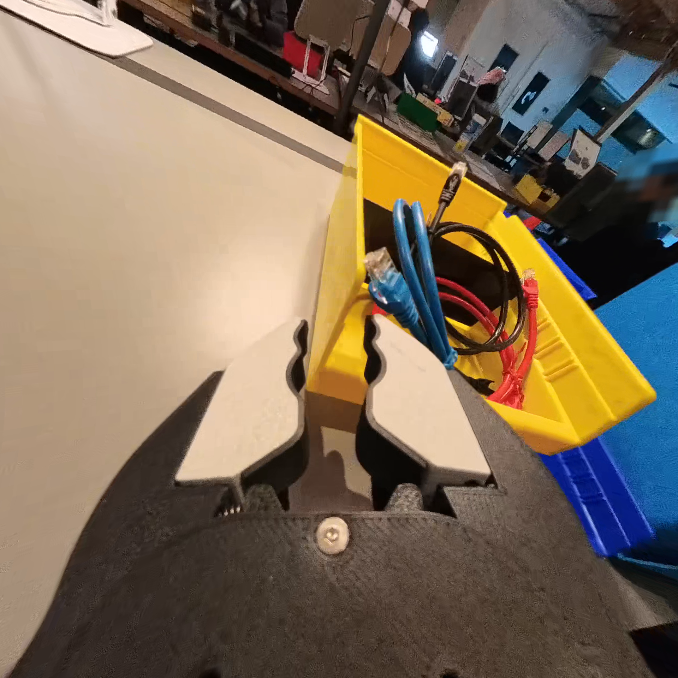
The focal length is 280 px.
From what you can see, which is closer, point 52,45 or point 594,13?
point 52,45

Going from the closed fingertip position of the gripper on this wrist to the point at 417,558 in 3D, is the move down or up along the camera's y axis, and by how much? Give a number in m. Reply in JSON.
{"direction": "down", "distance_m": 0.045}

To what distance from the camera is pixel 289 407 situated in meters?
0.080

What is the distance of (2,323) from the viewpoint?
0.144 m

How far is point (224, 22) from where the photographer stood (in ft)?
4.110

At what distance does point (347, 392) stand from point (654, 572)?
0.576 metres

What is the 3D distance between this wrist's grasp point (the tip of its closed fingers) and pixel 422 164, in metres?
0.286

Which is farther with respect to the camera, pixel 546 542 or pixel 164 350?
pixel 164 350

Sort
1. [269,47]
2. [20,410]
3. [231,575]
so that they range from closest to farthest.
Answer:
[231,575] < [20,410] < [269,47]

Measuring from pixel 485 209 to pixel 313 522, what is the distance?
16.27 inches

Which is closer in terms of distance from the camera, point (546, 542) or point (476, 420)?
point (546, 542)

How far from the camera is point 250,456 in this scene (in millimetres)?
67

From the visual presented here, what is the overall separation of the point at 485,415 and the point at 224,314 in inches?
7.16

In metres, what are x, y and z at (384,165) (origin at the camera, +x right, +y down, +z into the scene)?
(0.053, -0.201, 0.329)

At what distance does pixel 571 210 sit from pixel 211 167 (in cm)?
178.9

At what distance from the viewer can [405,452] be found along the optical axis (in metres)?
0.068

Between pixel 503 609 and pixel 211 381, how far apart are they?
0.275ft

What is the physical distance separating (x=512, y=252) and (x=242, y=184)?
311 millimetres

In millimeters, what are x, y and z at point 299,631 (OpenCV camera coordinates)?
(-6, 41, 40)

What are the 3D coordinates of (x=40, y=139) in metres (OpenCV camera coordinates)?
(-0.241, -0.161, 0.230)

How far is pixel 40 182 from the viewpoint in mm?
206

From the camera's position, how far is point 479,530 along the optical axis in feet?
0.177

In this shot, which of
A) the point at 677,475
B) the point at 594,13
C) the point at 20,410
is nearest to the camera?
the point at 20,410

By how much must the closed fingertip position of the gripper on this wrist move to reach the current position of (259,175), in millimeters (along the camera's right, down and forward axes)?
(-96, -191, 203)

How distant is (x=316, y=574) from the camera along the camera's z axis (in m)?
0.045

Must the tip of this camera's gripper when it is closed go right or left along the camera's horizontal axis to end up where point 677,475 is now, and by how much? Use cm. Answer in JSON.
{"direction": "right", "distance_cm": 39.9}

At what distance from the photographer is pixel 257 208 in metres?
0.304
